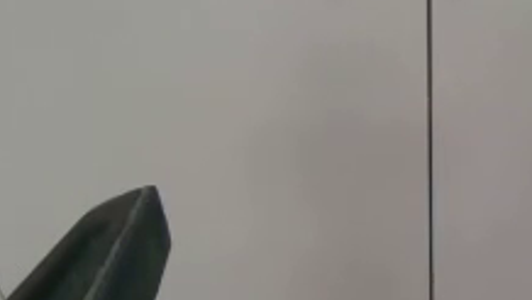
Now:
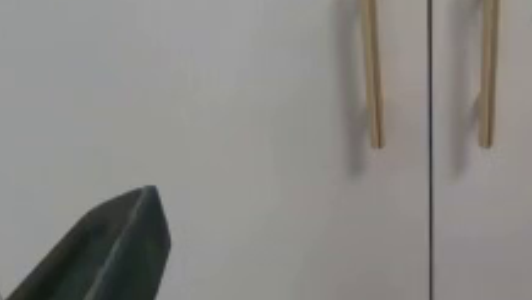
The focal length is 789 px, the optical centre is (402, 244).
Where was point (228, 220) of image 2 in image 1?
[193, 45]
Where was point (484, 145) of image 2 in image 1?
out of view
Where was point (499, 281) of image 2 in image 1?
[508, 130]
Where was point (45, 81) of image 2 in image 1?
out of view
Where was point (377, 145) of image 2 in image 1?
out of view
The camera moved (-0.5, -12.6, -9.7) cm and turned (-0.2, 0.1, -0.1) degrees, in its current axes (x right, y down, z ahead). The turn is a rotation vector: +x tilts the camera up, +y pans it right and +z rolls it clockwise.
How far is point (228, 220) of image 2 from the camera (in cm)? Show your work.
In image 1: (193, 45)
Lens distortion: small
Without the rotation = (193, 45) rotated by (0.2, -0.1, 0.1) degrees = (192, 42)
Shift in y = 42 - 220 = -178 px
Pixels from centre = 42 - 244 = -202 px
Depth = (focal length * move down - pixels from centre * move ahead) / shift = (789 * (-12.6) - (-202) * (-9.7)) / (-178) = (-9941.4 - 1959.4) / (-178) = -11900.8 / (-178) = 66.9 cm
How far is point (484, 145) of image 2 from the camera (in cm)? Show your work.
In image 1: out of view, so can't triangulate
Estimated depth ≈ 60.2 cm
